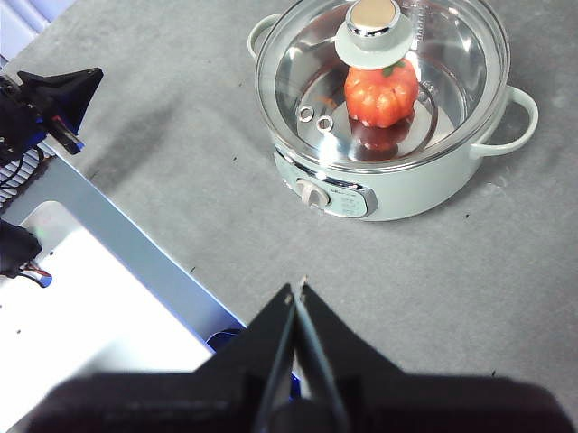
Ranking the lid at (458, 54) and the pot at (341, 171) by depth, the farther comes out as the lid.
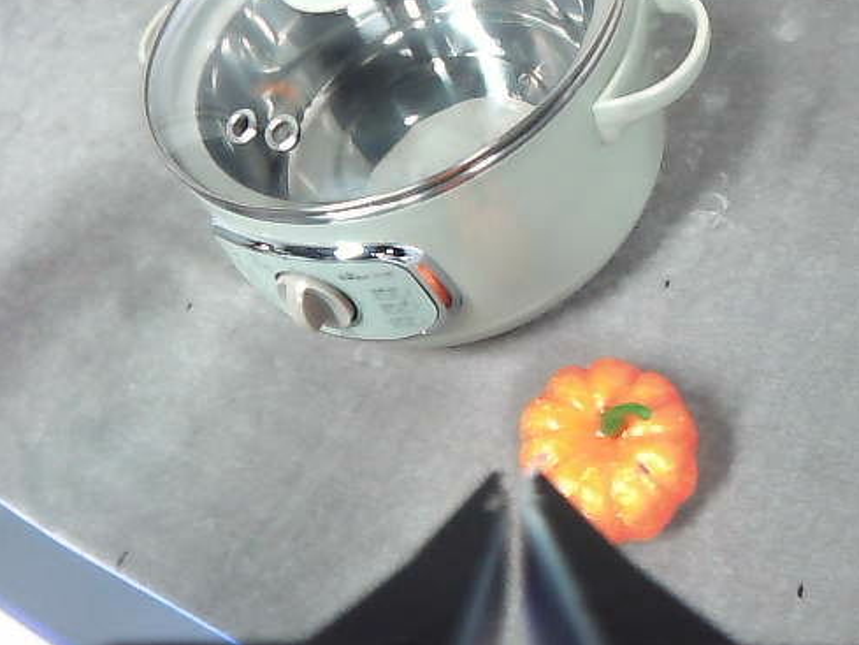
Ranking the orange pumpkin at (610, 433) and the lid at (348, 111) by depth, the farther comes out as the lid.
